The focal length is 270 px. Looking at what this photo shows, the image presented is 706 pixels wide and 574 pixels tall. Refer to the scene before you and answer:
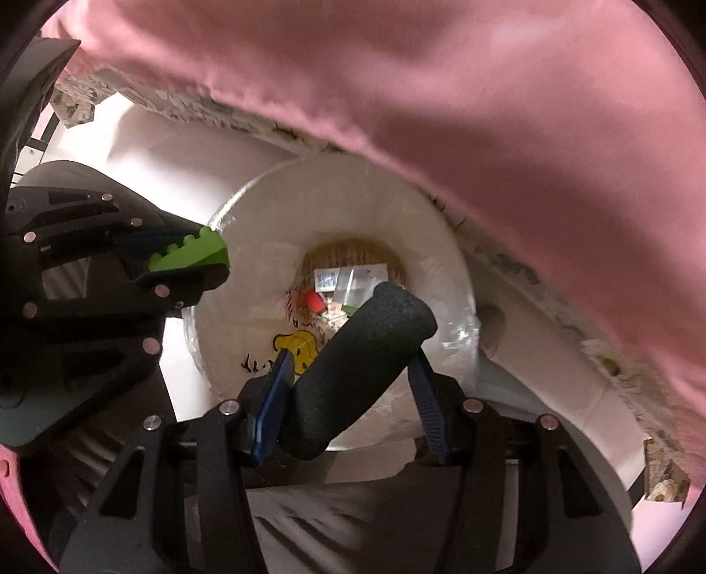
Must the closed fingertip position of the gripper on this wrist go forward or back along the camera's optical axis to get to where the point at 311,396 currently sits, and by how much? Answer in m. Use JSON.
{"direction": "back", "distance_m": 0.031}

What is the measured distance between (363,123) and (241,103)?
0.062 meters

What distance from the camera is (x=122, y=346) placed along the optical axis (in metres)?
0.068

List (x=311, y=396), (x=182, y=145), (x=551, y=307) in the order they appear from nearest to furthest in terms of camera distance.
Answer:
(x=311, y=396), (x=551, y=307), (x=182, y=145)

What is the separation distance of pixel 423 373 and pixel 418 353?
0.012m

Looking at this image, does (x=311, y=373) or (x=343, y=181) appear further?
(x=343, y=181)

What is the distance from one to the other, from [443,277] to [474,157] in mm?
172

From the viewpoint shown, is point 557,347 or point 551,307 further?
point 557,347

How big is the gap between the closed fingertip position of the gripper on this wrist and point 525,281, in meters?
0.134

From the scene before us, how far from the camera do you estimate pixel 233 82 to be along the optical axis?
82mm

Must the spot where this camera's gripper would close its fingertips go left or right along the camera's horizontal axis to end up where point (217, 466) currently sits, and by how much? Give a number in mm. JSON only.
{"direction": "left", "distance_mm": 34}

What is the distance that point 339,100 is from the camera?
0.237ft

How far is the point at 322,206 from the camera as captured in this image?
0.942ft

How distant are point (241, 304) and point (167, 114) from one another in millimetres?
253

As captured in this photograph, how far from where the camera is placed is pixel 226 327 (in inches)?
9.78

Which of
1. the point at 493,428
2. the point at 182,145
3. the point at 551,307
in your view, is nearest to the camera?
the point at 493,428

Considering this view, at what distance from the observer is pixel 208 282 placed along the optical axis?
0.125 metres

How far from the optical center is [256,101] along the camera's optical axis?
0.090m

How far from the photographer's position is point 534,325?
0.420m

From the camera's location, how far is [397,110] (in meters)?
0.063

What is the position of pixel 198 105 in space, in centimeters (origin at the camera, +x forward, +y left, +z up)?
(18.2, 14.3, 17.4)

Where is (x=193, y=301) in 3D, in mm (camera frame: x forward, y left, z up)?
(115, 75, -6)

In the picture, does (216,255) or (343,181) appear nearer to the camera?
(216,255)

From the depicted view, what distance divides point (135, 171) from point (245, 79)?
0.752 meters

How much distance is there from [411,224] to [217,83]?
193 millimetres

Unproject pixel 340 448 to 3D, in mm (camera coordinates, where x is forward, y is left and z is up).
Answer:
(198, 7, -132)

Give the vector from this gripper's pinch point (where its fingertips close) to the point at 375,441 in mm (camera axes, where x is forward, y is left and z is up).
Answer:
(64, -19, -86)
